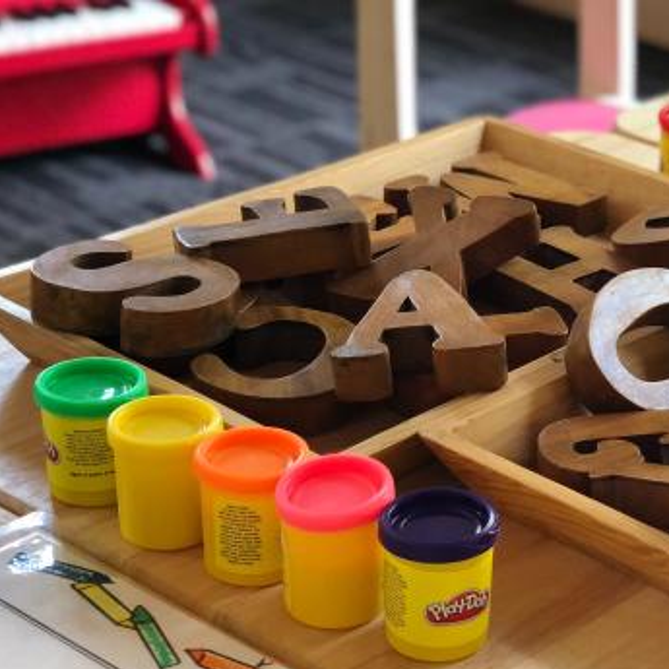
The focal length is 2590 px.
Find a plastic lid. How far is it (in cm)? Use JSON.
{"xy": [439, 526], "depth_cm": 140.0}
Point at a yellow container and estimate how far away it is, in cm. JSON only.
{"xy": [437, 573], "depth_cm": 137.3}
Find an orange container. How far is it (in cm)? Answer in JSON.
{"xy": [243, 501], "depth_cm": 143.4}
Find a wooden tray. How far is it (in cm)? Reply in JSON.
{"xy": [355, 179], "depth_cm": 190.2}
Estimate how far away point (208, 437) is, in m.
1.462
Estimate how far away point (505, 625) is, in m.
1.439
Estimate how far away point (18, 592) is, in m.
1.442
